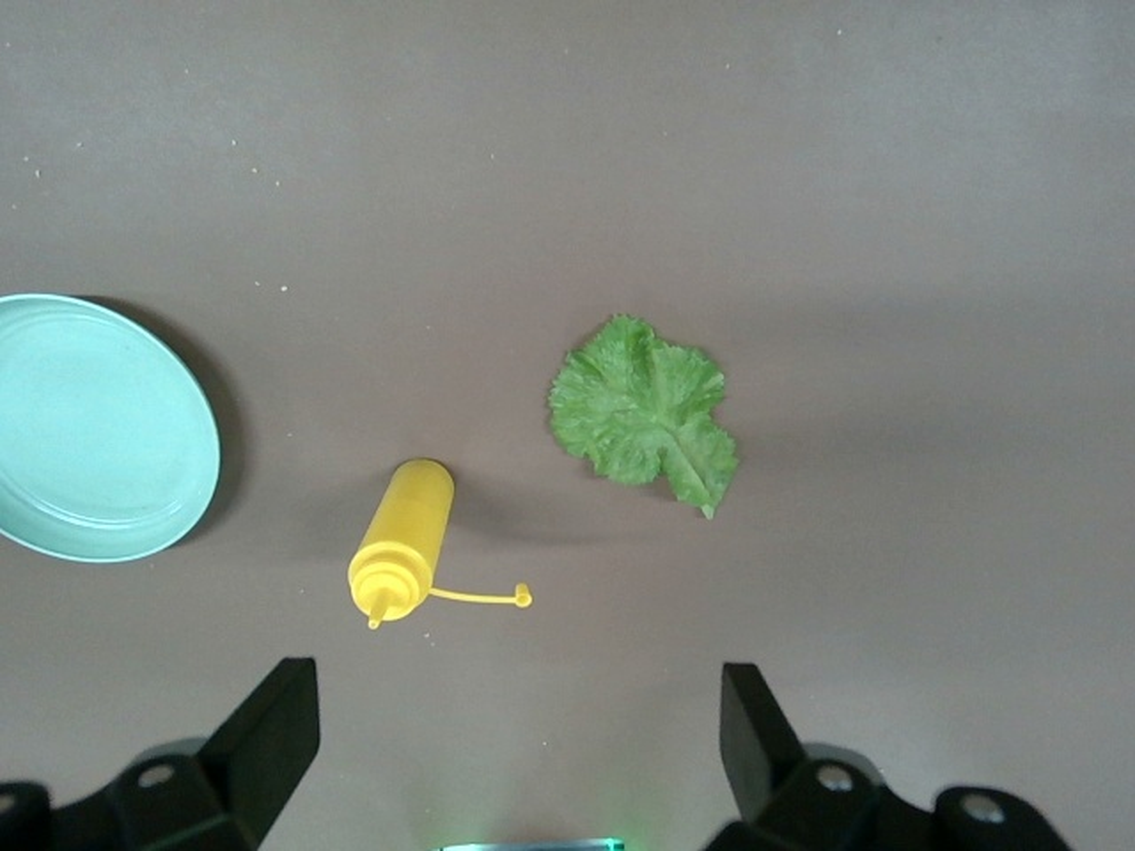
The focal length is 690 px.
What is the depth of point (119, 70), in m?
0.423
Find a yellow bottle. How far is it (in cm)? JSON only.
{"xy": [392, 568], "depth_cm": 37.6}
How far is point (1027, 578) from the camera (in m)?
0.565
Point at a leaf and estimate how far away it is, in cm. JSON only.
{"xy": [632, 399], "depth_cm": 49.2}
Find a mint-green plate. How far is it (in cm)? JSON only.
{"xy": [109, 426], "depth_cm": 49.4}
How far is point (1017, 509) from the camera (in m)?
0.543
